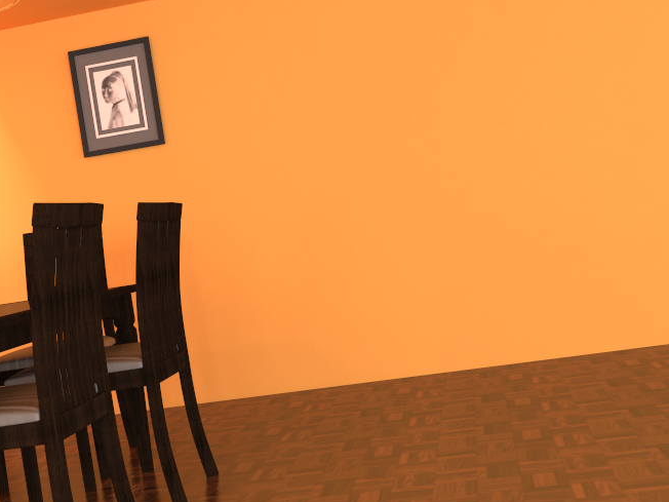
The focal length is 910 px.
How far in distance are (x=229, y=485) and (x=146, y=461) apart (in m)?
0.41

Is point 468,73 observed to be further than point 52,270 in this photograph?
Yes

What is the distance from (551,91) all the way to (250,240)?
4.45 feet

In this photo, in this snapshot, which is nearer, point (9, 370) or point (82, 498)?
point (82, 498)

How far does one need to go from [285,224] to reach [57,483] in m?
2.08

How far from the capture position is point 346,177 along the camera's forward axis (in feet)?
12.2

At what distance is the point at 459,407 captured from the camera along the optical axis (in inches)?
120

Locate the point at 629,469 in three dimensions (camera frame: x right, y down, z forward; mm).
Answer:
(684, 506, 2129)

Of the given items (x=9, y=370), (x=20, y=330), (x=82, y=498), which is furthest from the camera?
(x=9, y=370)

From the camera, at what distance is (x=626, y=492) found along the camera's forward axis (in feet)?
6.50

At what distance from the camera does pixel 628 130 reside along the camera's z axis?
3554 mm

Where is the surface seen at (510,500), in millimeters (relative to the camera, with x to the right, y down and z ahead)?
(391, 554, 2042)

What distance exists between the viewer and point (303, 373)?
3.79 m

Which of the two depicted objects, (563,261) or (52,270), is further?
(563,261)

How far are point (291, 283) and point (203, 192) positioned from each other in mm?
534

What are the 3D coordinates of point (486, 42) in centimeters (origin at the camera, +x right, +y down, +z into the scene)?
(61, -83, 361)

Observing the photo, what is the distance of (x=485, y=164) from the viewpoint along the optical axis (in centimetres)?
364

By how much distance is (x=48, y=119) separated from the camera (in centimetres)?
390

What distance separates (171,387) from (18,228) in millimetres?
962

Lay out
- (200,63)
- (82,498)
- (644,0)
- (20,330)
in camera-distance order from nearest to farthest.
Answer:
(20,330), (82,498), (644,0), (200,63)

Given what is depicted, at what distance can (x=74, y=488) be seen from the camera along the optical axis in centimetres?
276

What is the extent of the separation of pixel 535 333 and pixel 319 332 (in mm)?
871

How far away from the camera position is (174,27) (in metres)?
3.79
